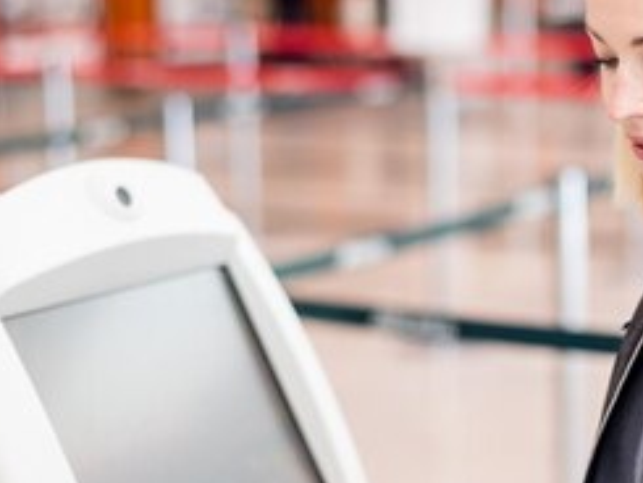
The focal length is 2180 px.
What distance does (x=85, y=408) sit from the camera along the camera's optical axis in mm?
2214

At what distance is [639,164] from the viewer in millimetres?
1998

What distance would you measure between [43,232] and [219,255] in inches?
11.9

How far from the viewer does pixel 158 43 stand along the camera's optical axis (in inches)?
609

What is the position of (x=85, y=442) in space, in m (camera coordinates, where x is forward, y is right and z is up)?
(2.20, -0.24, -0.20)

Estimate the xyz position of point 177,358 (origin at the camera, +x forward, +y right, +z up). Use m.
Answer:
(2.36, -0.16, -0.13)

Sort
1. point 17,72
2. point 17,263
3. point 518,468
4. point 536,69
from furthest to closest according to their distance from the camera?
1. point 536,69
2. point 17,72
3. point 518,468
4. point 17,263

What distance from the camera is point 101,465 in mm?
2212

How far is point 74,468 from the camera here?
7.16ft

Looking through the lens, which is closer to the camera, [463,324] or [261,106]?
[463,324]

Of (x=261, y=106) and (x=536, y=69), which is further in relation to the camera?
(x=536, y=69)

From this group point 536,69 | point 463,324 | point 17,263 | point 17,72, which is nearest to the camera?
point 17,263

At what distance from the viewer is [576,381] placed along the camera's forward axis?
5.94 m

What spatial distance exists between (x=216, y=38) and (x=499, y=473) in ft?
33.0

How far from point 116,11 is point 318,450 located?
49.1 feet

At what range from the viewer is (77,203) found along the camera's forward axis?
7.30 feet

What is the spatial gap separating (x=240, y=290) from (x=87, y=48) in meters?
14.3

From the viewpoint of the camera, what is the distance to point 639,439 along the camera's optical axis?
6.35 ft

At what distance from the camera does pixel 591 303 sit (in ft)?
29.1

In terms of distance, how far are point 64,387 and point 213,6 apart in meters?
16.2

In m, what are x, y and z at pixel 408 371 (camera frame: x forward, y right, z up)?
(7.93, 0.32, -0.47)

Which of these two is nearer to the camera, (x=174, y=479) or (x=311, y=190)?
(x=174, y=479)

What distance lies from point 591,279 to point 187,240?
7152mm
